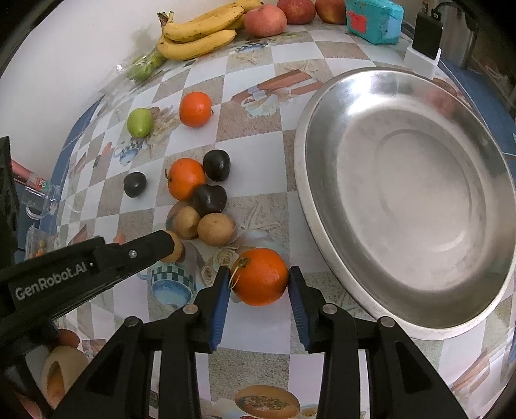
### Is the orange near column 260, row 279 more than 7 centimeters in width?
no

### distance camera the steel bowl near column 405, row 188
I'd estimate 12 centimeters.

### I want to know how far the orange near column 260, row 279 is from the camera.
The camera is 11 centimeters from the orange near column 260, row 279.

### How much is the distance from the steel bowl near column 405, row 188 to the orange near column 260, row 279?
Looks like 13 centimeters.

